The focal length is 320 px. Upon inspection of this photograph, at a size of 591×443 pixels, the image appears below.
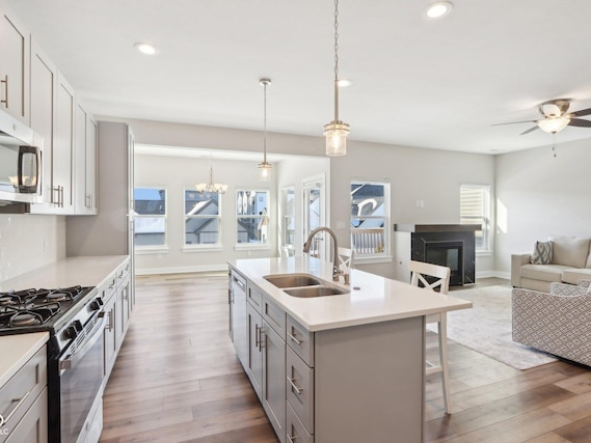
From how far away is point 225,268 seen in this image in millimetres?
7975

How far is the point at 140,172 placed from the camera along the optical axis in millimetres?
7238

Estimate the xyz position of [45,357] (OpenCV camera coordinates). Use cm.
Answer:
(-97, 53, 125)

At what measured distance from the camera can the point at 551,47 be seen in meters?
2.57

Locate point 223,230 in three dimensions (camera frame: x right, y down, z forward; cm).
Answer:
(-177, 23, 799)

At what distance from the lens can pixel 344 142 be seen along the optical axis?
212 cm

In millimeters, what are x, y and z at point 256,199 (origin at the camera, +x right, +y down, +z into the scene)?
(-1025, -567, 8390)

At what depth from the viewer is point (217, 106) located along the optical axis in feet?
12.8

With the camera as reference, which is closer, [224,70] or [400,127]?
[224,70]

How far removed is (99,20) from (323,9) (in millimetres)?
1537

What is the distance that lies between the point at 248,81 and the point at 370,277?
87.2 inches

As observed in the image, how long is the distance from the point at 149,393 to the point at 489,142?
6369mm

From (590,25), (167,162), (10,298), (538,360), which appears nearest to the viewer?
(10,298)

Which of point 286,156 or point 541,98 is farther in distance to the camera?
point 286,156

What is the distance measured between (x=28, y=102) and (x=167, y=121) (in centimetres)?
281

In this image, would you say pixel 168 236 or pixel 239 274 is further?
pixel 168 236

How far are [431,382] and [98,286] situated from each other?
261 cm

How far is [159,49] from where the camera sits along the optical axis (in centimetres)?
259

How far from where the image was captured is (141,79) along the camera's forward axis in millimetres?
3150

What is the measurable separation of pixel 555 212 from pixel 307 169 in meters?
4.66

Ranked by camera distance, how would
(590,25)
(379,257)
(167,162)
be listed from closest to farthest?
1. (590,25)
2. (379,257)
3. (167,162)

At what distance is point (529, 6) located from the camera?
2.07 m

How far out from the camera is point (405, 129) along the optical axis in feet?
16.6
